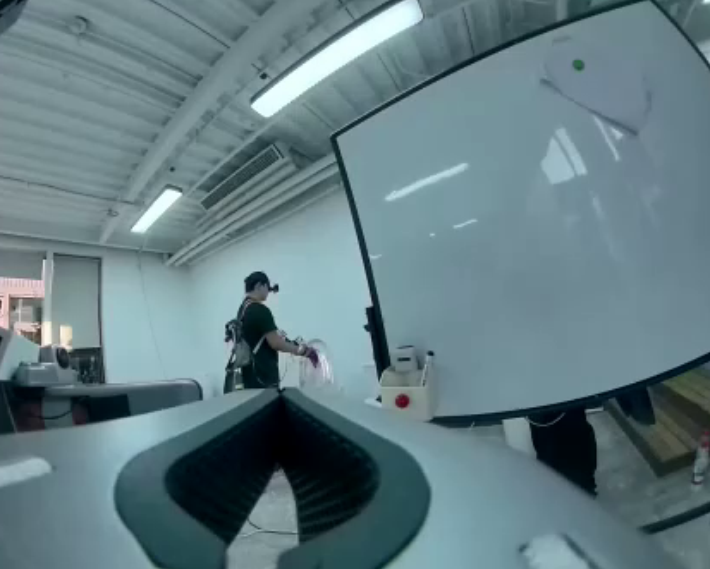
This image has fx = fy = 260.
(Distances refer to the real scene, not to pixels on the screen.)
### what is distance between pixel (214, 224) and pixel (169, 370)
Answer in a sentence.
The Euclidean distance from pixel (214, 224) to pixel (169, 370) measures 8.5 ft.

### If I drew a straight line from pixel (477, 73) to pixel (97, 201), how long would it be? Answer in a sentence.
Taking depth into account, pixel (477, 73) and pixel (97, 201) are 11.7 ft apart.

### camera to pixel (201, 219) distance pls
Answer in a sentence.
From where the picture was taken, pixel (201, 219) is about 10.4 ft away.

### Does the camera see pixel (97, 201) from a shorter distance than pixel (477, 73)?
No

### How far is it from pixel (291, 155) over to pixel (201, 219)? Answer in a sentence.
Pixel (201, 219) lies at a distance from pixel (291, 155) of about 6.0 ft.

### does pixel (397, 195) exceed 1 ft in distance from the camera
Yes

### Distance from camera: which is greater, pixel (291, 155) or pixel (214, 224)? Answer in a sentence.
Comparing pixel (214, 224) and pixel (291, 155), the more distant object is pixel (214, 224).

